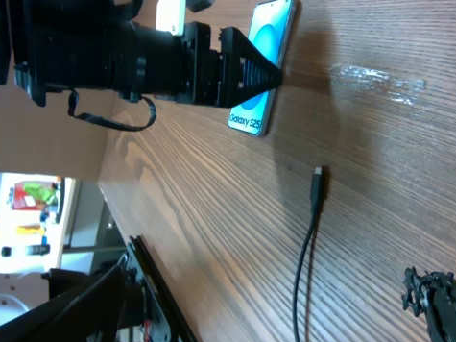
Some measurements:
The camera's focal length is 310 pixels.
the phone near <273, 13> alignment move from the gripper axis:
0.5 cm left, 8.7 cm up
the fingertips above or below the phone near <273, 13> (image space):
below
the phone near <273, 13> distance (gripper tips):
31.5 cm
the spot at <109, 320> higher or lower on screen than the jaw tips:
lower
